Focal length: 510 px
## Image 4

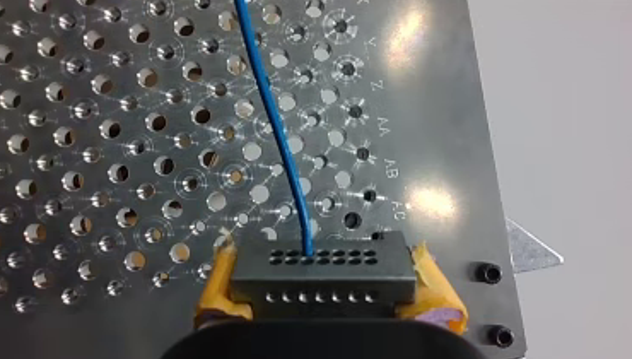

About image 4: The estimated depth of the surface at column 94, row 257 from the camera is 229 mm.
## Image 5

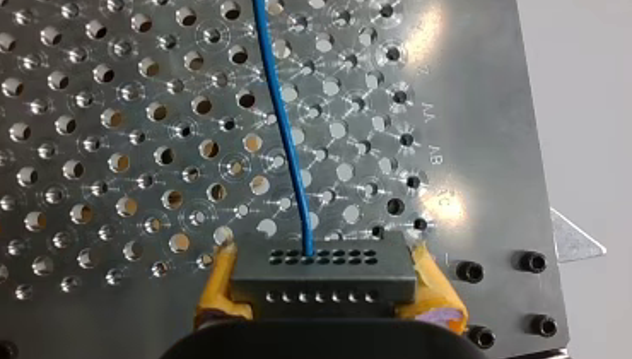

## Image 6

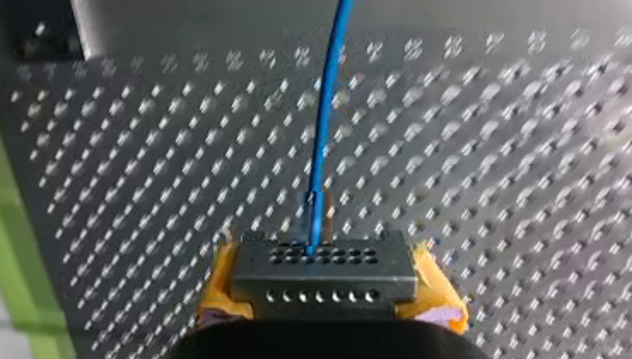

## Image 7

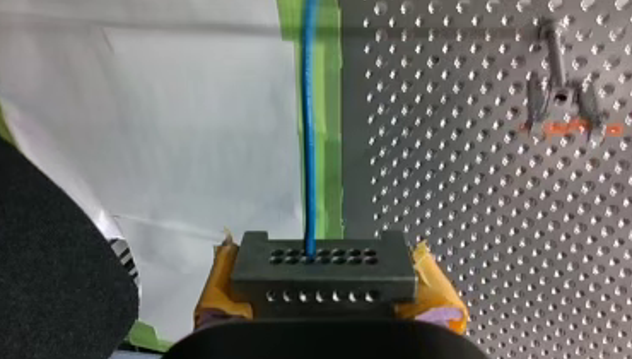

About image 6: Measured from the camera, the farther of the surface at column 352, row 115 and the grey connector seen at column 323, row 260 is the surface at column 352, row 115.
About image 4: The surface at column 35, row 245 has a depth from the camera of 227 mm.
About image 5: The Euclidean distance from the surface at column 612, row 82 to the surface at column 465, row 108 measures 87 mm.
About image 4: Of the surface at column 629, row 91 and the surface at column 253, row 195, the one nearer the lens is the surface at column 253, row 195.
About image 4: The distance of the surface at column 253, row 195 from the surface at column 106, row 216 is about 66 mm.
